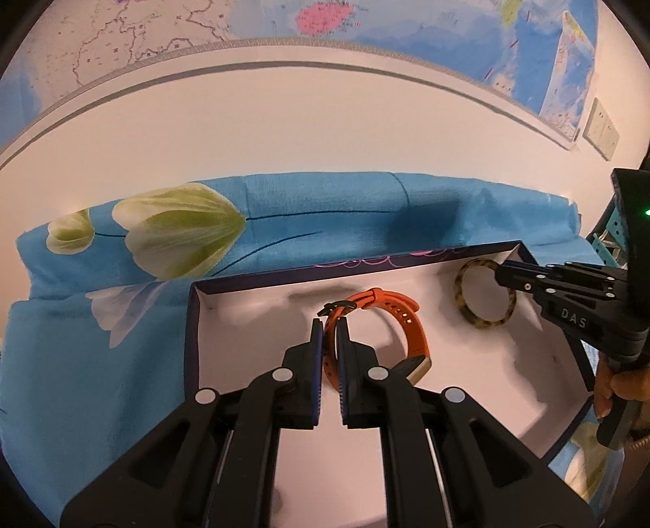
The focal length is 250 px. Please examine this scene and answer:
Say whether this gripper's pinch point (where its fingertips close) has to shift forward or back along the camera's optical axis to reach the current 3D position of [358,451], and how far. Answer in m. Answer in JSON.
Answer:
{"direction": "back", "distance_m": 0.021}

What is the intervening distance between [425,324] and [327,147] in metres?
0.158

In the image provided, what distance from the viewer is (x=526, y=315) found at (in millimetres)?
179

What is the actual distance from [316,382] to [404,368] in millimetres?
61

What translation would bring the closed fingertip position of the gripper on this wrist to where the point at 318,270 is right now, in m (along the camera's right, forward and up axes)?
(-0.005, 0.026, 0.029)

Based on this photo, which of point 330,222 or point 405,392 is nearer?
point 405,392

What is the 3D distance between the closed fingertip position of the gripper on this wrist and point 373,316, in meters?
0.048

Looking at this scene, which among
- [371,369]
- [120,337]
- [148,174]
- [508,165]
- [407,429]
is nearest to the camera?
[407,429]

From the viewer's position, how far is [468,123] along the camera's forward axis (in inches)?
7.52

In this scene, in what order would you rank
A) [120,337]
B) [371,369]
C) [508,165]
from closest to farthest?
1. [371,369]
2. [120,337]
3. [508,165]

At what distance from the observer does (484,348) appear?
156 mm

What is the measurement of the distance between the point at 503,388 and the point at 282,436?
6.22 inches

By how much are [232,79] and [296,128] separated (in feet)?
0.211

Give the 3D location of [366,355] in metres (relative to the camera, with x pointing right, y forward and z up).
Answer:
(0.015, 0.088, -0.035)

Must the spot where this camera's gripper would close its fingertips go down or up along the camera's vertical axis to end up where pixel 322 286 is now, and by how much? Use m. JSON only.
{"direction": "up", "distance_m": 0.019}

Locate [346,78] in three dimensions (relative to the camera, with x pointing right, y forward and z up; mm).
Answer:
(14, 148, 135)

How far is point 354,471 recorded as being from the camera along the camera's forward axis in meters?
0.101

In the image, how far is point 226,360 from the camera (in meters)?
0.134

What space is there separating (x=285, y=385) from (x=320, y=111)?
180mm

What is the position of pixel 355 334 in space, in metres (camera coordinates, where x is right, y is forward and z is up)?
(0.018, 0.156, -0.047)

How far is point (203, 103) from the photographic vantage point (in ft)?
0.450

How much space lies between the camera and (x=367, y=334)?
0.157 m

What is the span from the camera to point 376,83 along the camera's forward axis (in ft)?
0.506

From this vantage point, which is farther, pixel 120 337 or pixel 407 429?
pixel 120 337

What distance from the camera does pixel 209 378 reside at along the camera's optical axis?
0.121 m

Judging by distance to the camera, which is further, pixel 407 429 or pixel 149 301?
pixel 149 301

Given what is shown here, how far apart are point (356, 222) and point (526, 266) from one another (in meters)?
0.155
